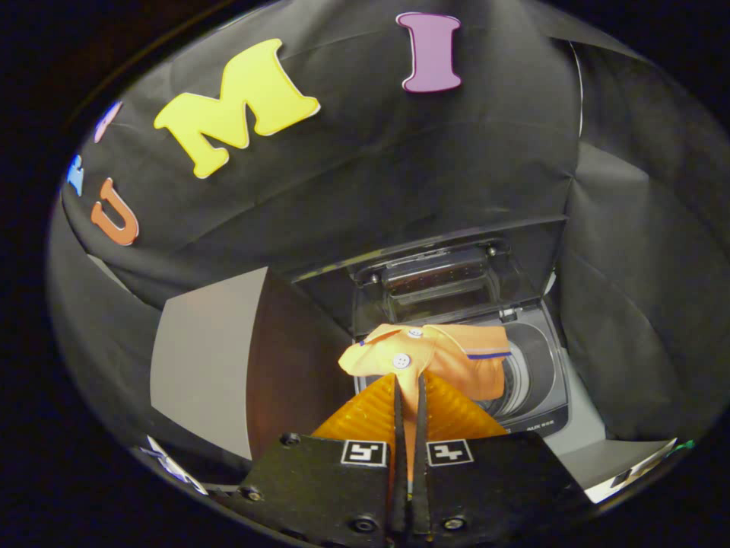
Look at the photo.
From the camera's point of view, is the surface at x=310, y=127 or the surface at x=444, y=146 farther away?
the surface at x=444, y=146
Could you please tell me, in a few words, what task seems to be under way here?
Moving a garment at a washing machine
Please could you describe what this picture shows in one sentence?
A gripper with orange ridged fingers and black-and-white markers holds an orange buttoned garment in front of an open-lidded machine, surrounded by black fabric with colourful letters on it.
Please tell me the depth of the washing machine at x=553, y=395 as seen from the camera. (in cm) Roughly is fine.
27 centimeters
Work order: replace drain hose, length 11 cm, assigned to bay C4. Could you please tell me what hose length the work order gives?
11 cm
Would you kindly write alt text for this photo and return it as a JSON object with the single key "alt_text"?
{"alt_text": "Wrist camera view of a gripper holding an orange garment with white buttons over an open machine, with colourful letters on a black backdrop"}
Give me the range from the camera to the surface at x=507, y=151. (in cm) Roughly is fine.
49 centimeters
